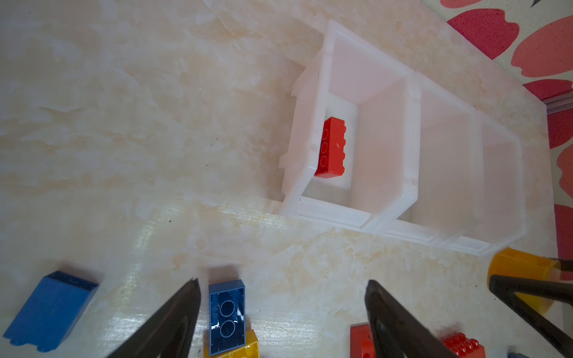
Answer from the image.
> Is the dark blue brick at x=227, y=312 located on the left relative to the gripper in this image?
Yes.
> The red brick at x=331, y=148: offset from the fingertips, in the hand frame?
Right: 5.9 cm; up: 0.9 cm; forward: 15.9 cm.
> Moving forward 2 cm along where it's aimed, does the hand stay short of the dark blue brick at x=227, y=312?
Yes.
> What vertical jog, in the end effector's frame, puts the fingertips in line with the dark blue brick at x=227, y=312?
Down: 9.8 cm.
